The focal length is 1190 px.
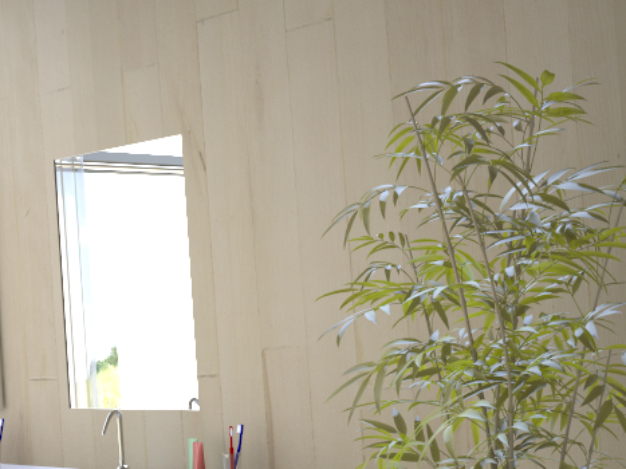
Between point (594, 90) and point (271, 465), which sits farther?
point (271, 465)

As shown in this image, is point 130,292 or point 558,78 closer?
point 558,78

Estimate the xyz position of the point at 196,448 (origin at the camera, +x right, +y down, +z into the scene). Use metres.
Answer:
(-0.34, 0.63, 3.49)

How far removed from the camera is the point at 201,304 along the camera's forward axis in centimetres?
368

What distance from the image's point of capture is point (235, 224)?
358 centimetres

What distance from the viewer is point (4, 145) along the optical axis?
4.36 m

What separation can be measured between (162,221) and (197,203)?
0.17 m

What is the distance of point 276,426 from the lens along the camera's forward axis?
3476 mm

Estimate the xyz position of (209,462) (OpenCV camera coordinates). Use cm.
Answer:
(-32, 71, 366)

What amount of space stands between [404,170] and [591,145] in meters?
0.56

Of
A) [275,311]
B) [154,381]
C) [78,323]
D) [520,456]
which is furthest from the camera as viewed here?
[78,323]

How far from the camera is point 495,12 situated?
2.98 metres

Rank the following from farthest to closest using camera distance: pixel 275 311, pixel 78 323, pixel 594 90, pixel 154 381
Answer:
1. pixel 78 323
2. pixel 154 381
3. pixel 275 311
4. pixel 594 90

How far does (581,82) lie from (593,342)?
2.08 ft

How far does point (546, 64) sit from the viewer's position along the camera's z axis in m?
2.88

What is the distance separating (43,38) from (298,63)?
47.6 inches

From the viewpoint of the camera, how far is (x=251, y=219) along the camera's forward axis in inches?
139

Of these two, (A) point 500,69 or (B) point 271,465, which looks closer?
(A) point 500,69

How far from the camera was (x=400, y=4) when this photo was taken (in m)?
3.17

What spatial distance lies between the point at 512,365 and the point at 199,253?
1.67 metres

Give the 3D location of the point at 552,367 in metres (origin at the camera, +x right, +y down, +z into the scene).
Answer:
(0.45, 0.25, 2.21)

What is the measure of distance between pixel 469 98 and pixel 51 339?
2.30 metres

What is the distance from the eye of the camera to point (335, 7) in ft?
10.9
